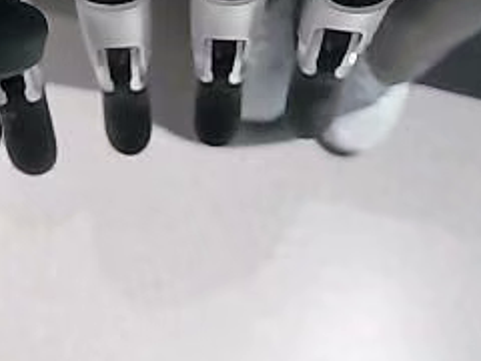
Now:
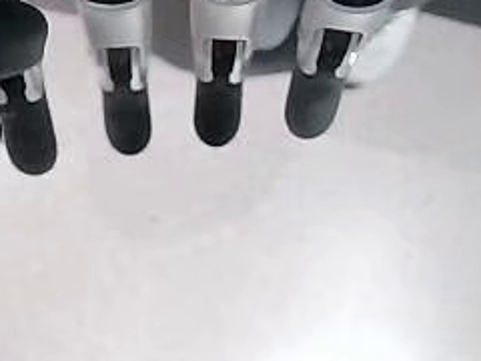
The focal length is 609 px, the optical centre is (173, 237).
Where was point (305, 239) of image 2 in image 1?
[308, 304]
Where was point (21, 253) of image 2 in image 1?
[27, 319]
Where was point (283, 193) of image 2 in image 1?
[285, 258]
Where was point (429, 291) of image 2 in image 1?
[432, 356]
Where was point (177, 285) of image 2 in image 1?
[182, 351]
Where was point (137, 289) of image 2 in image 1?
[142, 355]
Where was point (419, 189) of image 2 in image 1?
[419, 254]
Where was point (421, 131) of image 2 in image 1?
[419, 197]
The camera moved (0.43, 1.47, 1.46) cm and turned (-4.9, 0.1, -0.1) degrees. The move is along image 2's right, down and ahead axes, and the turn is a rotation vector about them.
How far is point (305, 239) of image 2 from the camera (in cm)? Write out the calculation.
Match in image 1: (308, 304)
Lens distortion: small
Corrected for the turn = (308, 304) rotated by (4.9, -0.1, 0.1) degrees = (306, 252)
Disparity in y = 252 - 239 = 13 px
Pixels from centre = 252 - 237 = 15 px
Depth = (focal length × move down - pixels from centre × move ahead) / disparity = (609 × 1.47 - 15 × 1.46) / 13 = (895.23 - 21.9) / 13 = 873.33 / 13 = 67.2 cm
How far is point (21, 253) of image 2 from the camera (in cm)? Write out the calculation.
Match in image 1: (27, 319)
Lens distortion: small
Corrected for the turn = (27, 319) rotated by (4.9, -0.1, 0.1) degrees = (27, 266)
Disparity in y = 266 - 253 = 13 px
Pixels from centre = 266 - 237 = 29 px
Depth = (focal length × move down - pixels from centre × move ahead) / disparity = (609 × 1.47 - 29 × 1.46) / 13 = (895.23 - 42.34) / 13 = 852.89 / 13 = 65.6 cm
